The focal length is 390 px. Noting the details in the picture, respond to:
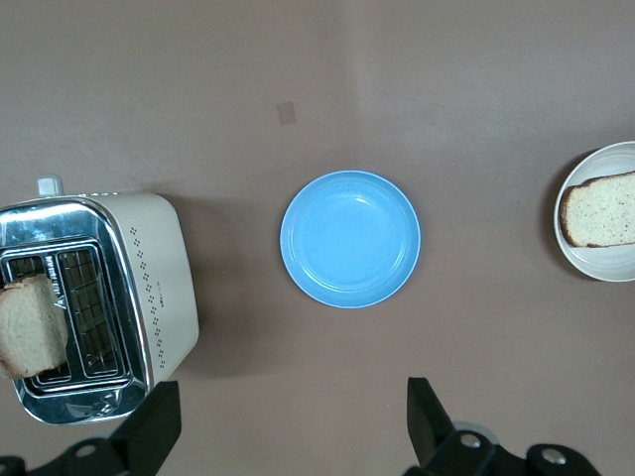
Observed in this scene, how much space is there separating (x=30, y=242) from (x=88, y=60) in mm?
296

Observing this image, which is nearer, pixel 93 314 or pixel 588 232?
pixel 93 314

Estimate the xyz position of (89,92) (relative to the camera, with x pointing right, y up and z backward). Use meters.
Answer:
(-0.328, 0.213, -0.542)

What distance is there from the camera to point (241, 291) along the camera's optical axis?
58.2 cm

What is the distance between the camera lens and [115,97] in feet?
1.778

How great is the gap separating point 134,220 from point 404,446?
1.735 feet

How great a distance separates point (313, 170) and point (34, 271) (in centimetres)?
35.6

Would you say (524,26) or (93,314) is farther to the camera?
(524,26)

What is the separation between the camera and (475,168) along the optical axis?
0.550 meters

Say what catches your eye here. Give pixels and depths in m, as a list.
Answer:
- toaster [160, 278]: 0.460 m

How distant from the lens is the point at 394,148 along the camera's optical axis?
21.56 inches

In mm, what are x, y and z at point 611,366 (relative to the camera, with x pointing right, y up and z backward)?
(452, -193, -592)

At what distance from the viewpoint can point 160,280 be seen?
0.459 m

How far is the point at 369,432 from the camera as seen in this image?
0.614m

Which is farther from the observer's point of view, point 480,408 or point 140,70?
point 480,408

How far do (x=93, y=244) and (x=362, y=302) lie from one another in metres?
0.352

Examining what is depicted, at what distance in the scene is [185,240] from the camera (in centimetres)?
57.1

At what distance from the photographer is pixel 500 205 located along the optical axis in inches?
21.95
